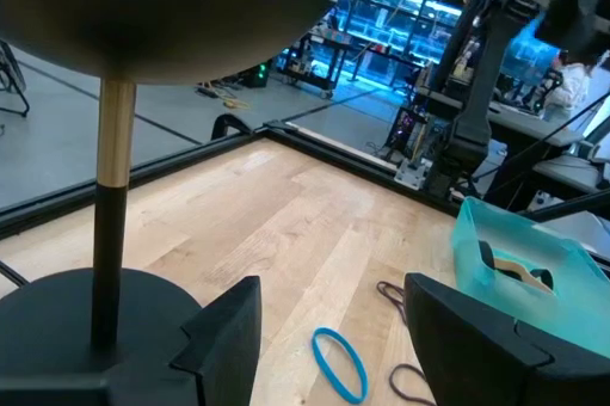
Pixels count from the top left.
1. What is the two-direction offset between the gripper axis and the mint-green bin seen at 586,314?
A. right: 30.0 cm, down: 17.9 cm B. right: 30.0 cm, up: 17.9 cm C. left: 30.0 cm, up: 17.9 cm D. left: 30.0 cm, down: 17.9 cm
A
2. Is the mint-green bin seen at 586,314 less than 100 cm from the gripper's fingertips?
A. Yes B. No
A
